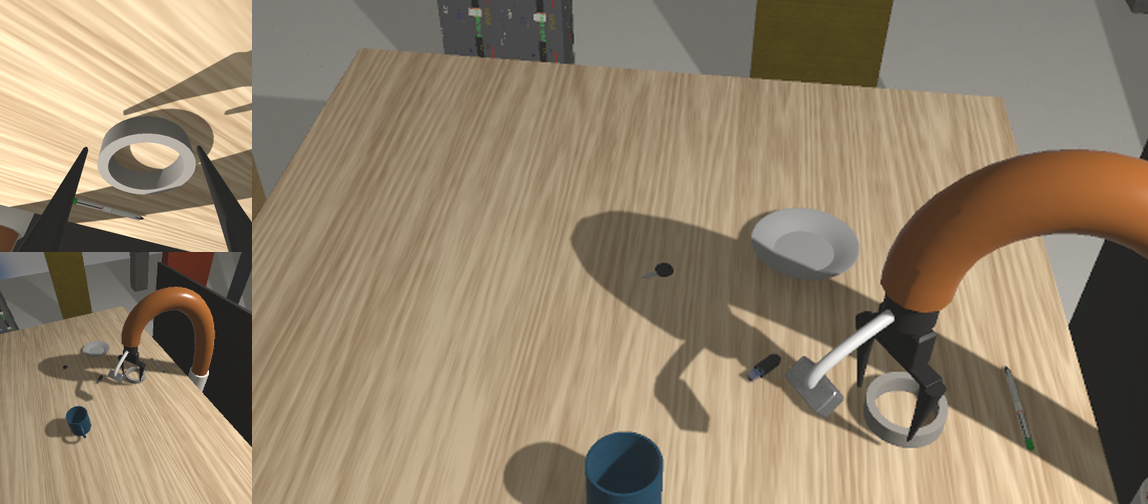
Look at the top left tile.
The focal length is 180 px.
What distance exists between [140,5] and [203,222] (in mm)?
340

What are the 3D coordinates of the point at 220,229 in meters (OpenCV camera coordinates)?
(0.178, 0.194, 0.316)

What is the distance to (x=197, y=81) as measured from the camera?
0.136 m

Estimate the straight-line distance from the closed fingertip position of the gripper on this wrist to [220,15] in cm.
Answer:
10.5

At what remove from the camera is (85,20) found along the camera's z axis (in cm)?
11.7

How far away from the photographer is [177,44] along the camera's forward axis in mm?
120

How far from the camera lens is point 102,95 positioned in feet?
0.498

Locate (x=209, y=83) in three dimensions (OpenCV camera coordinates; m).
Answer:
(0.067, -0.034, 0.136)

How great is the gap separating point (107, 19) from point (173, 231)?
36.6cm

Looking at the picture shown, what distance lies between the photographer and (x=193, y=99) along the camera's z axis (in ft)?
0.481

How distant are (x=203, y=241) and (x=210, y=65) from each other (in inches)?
15.28

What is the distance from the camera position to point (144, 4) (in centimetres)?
10.8

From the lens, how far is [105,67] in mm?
135

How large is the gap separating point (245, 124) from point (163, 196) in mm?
151

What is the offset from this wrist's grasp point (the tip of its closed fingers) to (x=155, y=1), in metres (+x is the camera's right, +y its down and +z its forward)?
(0.005, -0.094, -0.036)

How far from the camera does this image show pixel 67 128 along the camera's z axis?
0.179 m

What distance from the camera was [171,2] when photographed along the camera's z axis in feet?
0.346

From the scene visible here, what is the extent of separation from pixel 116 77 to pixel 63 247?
0.584 metres

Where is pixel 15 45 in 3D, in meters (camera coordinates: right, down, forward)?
(-0.078, -0.057, 0.131)

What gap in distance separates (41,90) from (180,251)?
83.8 cm
